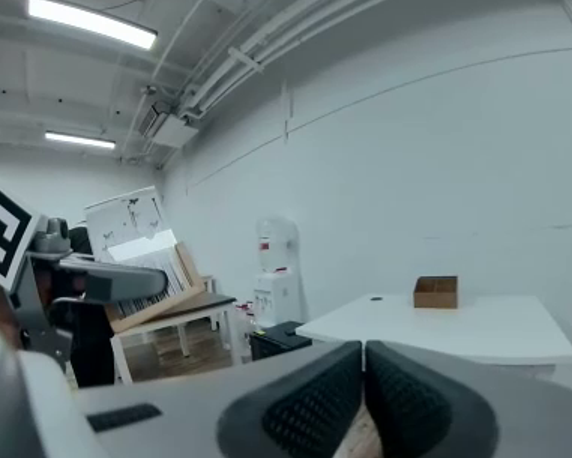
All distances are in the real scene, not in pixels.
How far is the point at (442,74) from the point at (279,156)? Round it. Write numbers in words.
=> One hundred sixty centimetres.
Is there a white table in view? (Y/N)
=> Y.
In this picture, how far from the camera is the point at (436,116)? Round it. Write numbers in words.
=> One hundred thirteen centimetres.
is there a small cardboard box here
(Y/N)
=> Y.
